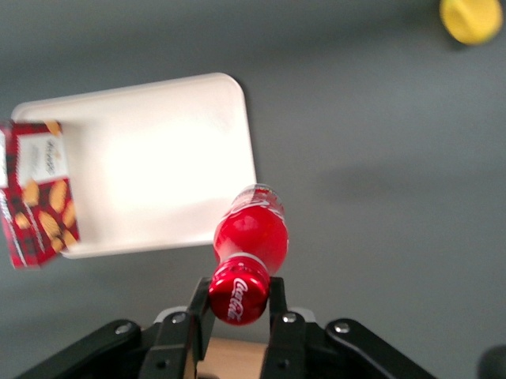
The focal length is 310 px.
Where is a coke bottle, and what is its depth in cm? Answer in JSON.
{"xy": [251, 233], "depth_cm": 18.8}
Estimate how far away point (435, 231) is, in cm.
51.1
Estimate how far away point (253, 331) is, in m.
0.570
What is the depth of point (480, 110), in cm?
46.3
